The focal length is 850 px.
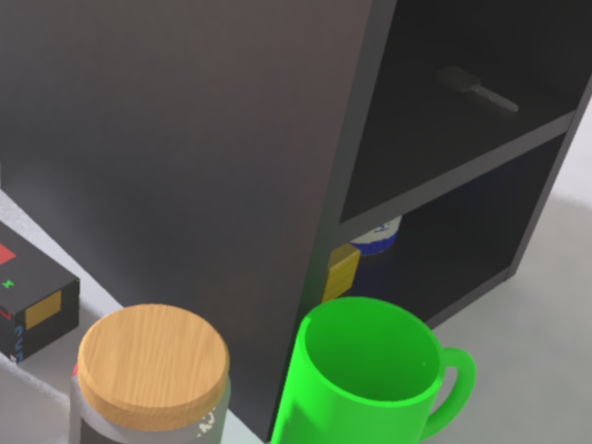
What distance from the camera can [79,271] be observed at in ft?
1.817

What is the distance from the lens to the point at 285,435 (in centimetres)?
41.5

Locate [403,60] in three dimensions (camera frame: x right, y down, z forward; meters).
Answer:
(0.070, -0.106, 0.553)

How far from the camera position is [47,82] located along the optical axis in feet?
1.671

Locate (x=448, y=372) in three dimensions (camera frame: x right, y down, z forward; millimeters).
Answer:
(97, 96, 539)

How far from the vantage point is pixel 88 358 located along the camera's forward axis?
368mm

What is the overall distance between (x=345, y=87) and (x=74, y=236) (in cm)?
27.5

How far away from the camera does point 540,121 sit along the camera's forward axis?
0.517 metres

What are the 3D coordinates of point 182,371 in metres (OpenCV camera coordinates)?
(-0.050, 0.065, 0.372)

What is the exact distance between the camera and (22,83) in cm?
53.2

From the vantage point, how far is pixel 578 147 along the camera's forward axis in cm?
81.9

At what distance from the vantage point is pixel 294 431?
0.406 m

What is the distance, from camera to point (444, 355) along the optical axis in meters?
0.404

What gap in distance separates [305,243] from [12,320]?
181 mm
